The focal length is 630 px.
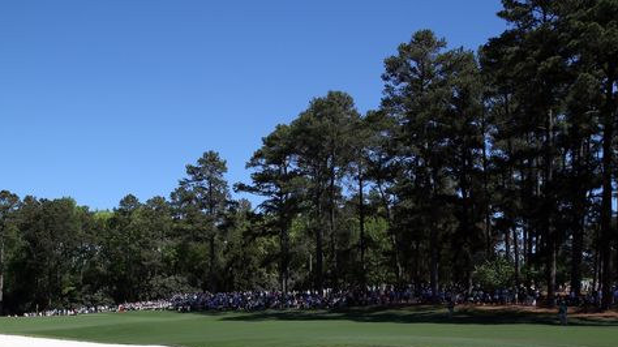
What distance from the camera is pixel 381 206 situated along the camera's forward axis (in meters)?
66.1

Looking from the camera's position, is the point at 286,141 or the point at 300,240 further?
the point at 300,240

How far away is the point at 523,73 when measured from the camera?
3673 centimetres

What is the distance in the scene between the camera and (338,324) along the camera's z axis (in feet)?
104

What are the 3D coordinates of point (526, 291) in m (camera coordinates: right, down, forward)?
(13.19, 7.27, 39.90)

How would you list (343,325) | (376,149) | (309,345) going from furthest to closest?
(376,149), (343,325), (309,345)

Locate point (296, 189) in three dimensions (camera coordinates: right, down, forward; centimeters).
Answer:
(-110, 141, 5390)

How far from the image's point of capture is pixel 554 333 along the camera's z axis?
25.3 meters

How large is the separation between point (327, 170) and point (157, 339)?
31.3 m

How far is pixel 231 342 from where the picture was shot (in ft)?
75.8

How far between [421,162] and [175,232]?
1331 inches

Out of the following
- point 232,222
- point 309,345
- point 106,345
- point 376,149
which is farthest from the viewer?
point 232,222

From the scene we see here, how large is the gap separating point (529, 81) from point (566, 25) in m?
3.35

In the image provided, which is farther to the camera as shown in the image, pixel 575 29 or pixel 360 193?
pixel 360 193

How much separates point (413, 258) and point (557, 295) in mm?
28400

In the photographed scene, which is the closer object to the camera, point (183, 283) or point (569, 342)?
point (569, 342)

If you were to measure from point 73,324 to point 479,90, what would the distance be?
102 feet

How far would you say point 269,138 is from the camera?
6144cm

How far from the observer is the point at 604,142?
36326mm

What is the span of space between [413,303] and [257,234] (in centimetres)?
2387

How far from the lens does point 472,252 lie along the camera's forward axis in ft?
170

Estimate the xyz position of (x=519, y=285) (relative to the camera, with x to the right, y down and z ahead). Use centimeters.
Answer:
(1429, 767, 4456)

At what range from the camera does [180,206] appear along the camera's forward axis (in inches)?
2922
